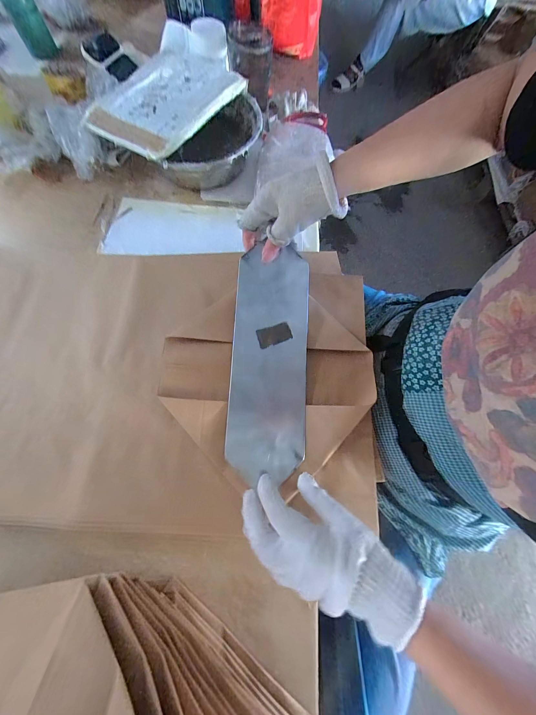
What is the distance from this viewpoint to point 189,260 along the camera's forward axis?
16.37 inches

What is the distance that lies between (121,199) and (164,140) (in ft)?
0.433

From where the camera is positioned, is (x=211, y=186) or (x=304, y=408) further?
(x=211, y=186)

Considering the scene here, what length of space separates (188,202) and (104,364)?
13.50 inches

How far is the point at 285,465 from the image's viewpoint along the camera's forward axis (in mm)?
320

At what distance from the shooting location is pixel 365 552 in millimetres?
234

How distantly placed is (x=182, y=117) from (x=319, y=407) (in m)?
0.518

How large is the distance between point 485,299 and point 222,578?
39.4 centimetres

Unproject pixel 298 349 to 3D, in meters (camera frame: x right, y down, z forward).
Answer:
(0.042, -0.010, 0.349)

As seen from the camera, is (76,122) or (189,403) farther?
(76,122)

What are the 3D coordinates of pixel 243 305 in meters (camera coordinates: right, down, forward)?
(-0.034, -0.071, 0.349)

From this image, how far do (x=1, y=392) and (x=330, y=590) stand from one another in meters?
0.449

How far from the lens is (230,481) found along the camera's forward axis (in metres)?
0.310

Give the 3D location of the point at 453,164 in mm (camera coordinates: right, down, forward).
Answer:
(224, -233, 310)

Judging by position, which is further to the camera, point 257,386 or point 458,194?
point 458,194

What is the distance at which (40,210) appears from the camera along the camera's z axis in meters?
0.463

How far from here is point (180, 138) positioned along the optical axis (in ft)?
1.365

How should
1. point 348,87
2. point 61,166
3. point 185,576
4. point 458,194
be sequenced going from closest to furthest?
point 185,576 < point 458,194 < point 61,166 < point 348,87

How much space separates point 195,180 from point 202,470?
481mm

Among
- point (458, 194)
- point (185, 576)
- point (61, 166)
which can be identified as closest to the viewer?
point (185, 576)

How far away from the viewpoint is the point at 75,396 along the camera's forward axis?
0.334 meters

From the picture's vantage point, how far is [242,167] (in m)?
0.450

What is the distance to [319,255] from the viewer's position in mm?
438
